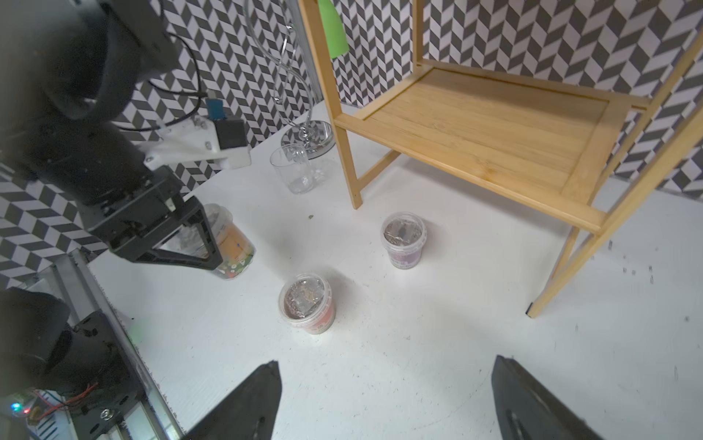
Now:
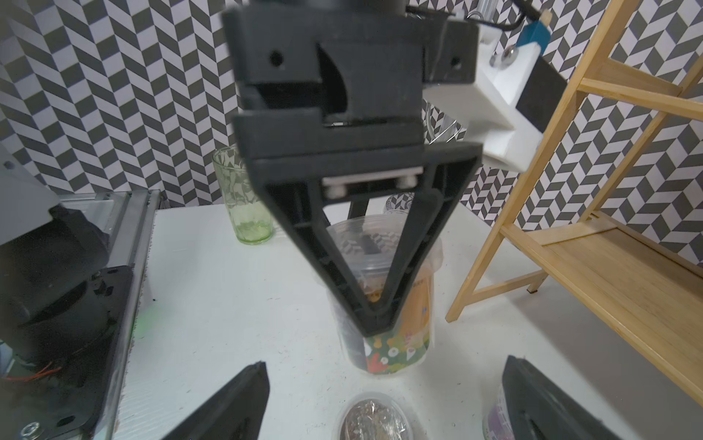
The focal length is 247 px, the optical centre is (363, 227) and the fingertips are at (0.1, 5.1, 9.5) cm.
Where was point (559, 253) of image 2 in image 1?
[375, 118]
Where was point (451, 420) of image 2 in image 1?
[368, 265]
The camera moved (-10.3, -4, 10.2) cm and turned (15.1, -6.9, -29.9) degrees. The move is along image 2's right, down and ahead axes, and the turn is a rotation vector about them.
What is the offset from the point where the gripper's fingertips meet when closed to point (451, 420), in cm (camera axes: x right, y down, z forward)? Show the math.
Same point in image 1: (368, 265)
Lens distortion: small
Without the rotation = (368, 265) rotated by (-15.1, 6.9, 29.9) degrees = (359, 339)
Shift in x = 359 - 451 = -92 px
Pixels from centre = 359 - 363 = -4 px
Depth = (focal length * move right - pixels from centre * move ahead) / shift = (247 * (-10.3) - (-4) * 10.2) / (-92) = (-2544.1 - (-40.8)) / (-92) = -2503.3 / (-92) = 27.2 cm
Right of the camera ~ 9.7 cm
Down from the camera ~ 19.9 cm
Offset = (right, down, depth) - fingertips = (9.7, 19.9, 27.2) - (0.1, 5.1, 9.5) = (9.6, 14.8, 17.7) cm
Between the fingers? no
